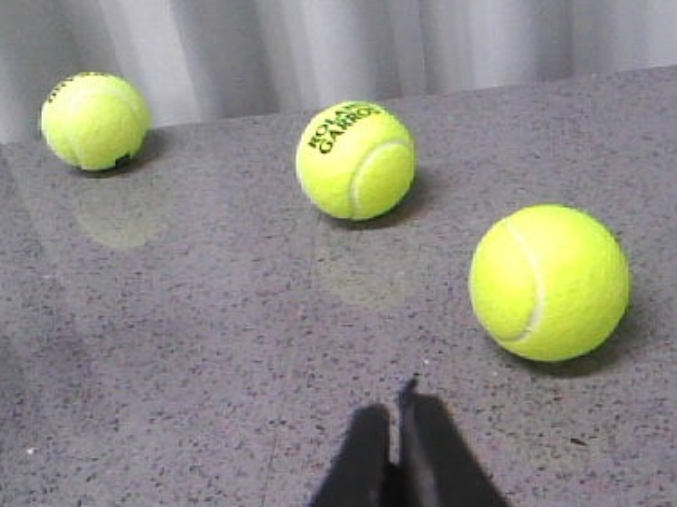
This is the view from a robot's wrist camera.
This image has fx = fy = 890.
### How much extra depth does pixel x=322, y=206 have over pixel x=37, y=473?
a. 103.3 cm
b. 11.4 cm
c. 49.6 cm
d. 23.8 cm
b

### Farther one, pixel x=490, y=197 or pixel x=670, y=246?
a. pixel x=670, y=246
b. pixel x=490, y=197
b

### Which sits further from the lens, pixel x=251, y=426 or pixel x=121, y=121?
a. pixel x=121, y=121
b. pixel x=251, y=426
a

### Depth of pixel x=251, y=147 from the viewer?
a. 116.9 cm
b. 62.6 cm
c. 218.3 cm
b

